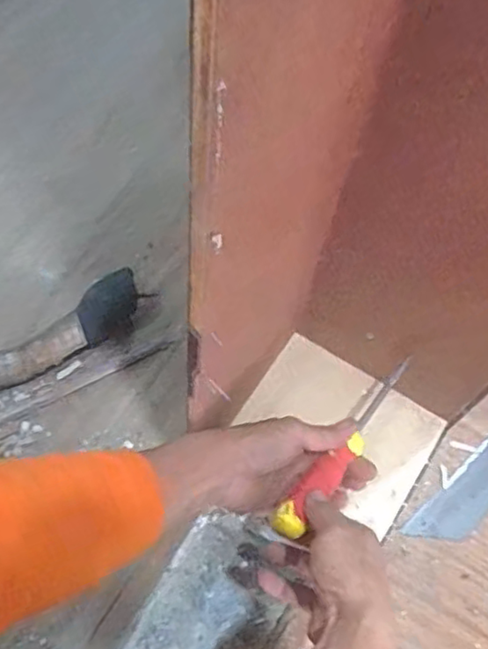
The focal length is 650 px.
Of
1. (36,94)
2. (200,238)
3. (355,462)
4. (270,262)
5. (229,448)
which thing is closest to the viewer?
(200,238)

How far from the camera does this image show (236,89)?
0.241 meters

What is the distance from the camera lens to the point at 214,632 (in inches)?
24.46

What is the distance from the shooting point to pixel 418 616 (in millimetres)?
598

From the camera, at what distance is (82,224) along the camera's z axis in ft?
2.639

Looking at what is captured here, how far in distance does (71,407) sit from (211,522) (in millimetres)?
190

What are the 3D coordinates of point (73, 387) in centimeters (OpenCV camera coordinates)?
(-18.3, 7.1, 68.6)

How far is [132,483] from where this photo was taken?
396mm

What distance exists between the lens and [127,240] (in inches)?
30.38

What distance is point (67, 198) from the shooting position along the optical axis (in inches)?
32.85

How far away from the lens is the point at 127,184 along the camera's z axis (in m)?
0.832

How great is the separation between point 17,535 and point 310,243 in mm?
285

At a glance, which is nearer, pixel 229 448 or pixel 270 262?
pixel 270 262

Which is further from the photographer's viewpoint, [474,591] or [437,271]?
[474,591]

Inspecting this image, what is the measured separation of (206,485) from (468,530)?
0.316 metres

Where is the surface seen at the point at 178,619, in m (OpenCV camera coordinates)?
(-0.067, 0.303, 0.623)

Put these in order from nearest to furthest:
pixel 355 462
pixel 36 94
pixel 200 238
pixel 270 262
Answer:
pixel 200 238 < pixel 270 262 < pixel 355 462 < pixel 36 94

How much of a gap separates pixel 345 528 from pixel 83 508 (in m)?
0.189

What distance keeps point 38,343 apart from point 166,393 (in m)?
0.149

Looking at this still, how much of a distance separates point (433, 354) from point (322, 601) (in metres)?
0.254

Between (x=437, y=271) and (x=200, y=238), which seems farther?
(x=437, y=271)

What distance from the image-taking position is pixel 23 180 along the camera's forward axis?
837 mm

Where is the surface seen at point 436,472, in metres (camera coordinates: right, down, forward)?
(0.200, 0.158, 0.668)
